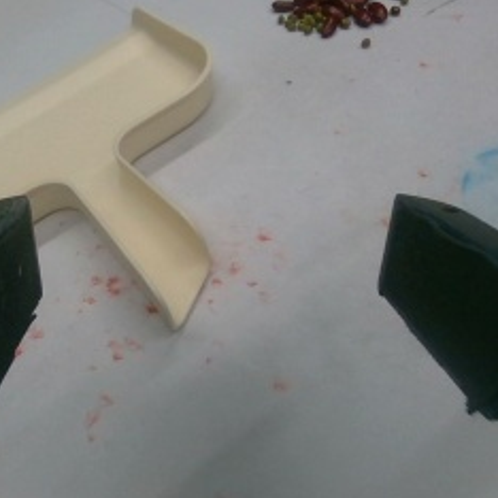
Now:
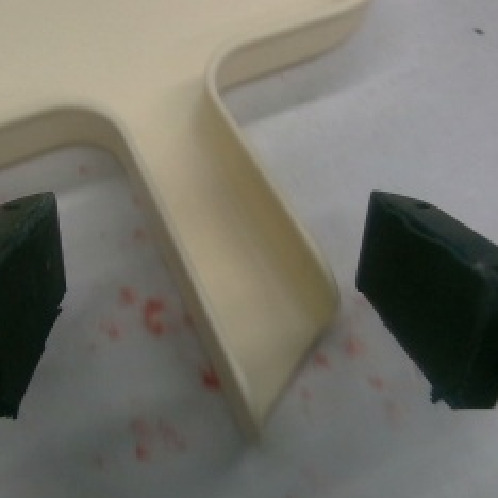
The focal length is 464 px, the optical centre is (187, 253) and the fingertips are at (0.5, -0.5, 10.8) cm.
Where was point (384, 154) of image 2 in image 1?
[239, 164]
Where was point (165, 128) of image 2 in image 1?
[105, 188]
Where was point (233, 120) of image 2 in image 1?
[136, 170]
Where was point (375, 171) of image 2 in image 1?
[236, 174]
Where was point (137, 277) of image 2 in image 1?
[101, 268]
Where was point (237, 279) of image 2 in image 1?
[160, 253]
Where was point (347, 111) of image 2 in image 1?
[214, 147]
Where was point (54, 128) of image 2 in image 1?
[40, 202]
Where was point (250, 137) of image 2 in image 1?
[153, 179]
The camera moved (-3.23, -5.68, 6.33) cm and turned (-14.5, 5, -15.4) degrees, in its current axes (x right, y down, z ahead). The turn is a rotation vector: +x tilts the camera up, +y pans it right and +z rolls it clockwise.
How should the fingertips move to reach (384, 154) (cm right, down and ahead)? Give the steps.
In image 1: (239, 164)
Lens distortion: small
With the camera's turn undone = (239, 164) rotated by (14.5, -5, 15.4) degrees = (241, 49)
Shift in x = 241 - 384 = -143 px
Pixels from centre = 241 - 187 = 54 px
Depth = (focal length * move right - pixels from centre * move ahead) / shift = (464 * (-3.23) - 54 * 6.33) / (-143) = (-1498.72 - 341.82) / (-143) = -1840.54 / (-143) = 12.9 cm
Right of the camera = (x - centre x) * depth / focal length = (384 - 187) * 12.9 / 464 = 5.5 cm
Down from the camera = (y - centre y) * depth / focal length = (154 - 253) * 12.9 / 464 = -2.8 cm
From the fingertips = (right, down, depth) - fingertips = (5.5, -2.8, 12.9) - (0.5, -0.5, 10.8) = (5.0, -2.3, 2.1) cm
Between the fingers? no
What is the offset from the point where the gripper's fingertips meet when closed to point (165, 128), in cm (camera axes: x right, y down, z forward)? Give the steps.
In image 1: (105, 188)
Lens distortion: small
With the camera's turn undone = (105, 188) rotated by (14.5, -5, 15.4) degrees = (94, 32)
Shift in y = 32 - 128 = -96 px
Pixels from centre = 32 - 253 = -221 px
Depth = (focal length * move down - pixels from centre * move ahead) / shift = (464 * (-5.68) - (-221) * 6.33) / (-96) = (-2635.52 - (-1398.93)) / (-96) = -1236.59 / (-96) = 12.9 cm
Right of the camera = (x - centre x) * depth / focal length = (165 - 187) * 12.9 / 464 = -0.6 cm
Down from the camera = (y - centre y) * depth / focal length = (128 - 253) * 12.9 / 464 = -3.5 cm
From the fingertips = (right, down, depth) - fingertips = (-0.6, -3.5, 12.9) - (0.5, -0.5, 10.8) = (-1.1, -3.0, 2.1) cm
Between the fingers? no
